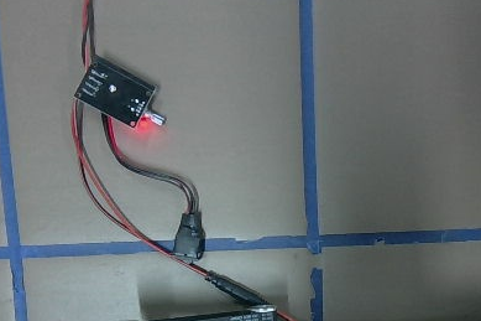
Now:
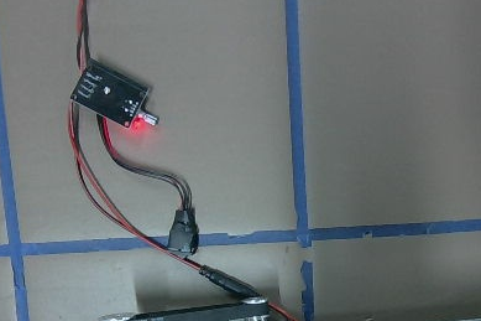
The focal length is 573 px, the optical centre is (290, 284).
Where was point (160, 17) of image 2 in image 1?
[168, 13]
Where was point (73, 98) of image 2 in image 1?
[77, 96]
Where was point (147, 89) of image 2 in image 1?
[154, 88]
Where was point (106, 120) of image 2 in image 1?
[112, 120]
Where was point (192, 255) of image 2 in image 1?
[198, 261]
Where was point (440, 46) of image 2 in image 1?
[459, 48]
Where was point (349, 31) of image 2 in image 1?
[364, 31]
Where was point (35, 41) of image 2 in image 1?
[38, 36]
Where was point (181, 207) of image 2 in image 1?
[187, 211]
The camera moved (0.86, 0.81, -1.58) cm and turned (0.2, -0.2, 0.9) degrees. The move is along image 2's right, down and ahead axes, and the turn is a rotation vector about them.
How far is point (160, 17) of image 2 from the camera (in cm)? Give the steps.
In image 1: (168, 13)
Lens distortion: small
Corrected for the turn = (168, 13) rotated by (-0.2, 0.2, -0.9) degrees = (166, 18)
Parallax in x = 166 - 160 = 6 px, too small to triangulate
Depth by eye ~ 45.5 cm
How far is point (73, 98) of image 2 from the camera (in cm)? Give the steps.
In image 1: (77, 96)
Lens distortion: small
Corrected for the turn = (77, 96) rotated by (-0.2, 0.2, -0.9) degrees = (77, 102)
Parallax in x = 77 - 73 = 4 px, too small to triangulate
Depth by eye ~ 44.2 cm
